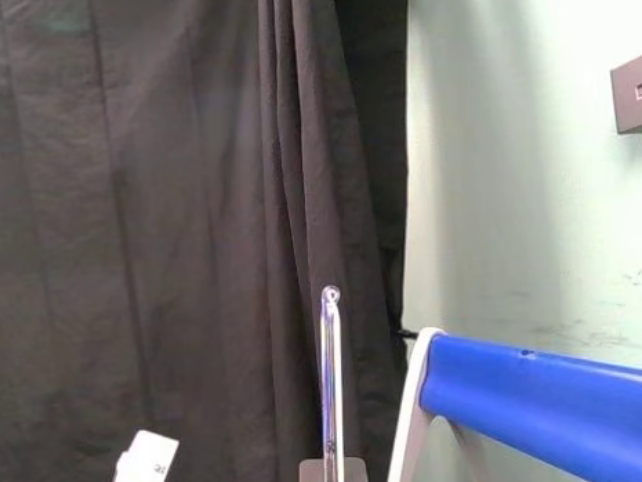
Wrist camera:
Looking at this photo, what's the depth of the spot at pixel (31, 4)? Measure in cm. 118
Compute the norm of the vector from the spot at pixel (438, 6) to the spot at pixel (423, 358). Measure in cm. 94
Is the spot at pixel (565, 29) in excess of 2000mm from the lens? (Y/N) N.
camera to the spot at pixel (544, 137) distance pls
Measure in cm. 92
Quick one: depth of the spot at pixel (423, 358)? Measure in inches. 20
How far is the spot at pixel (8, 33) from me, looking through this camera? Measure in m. 1.17
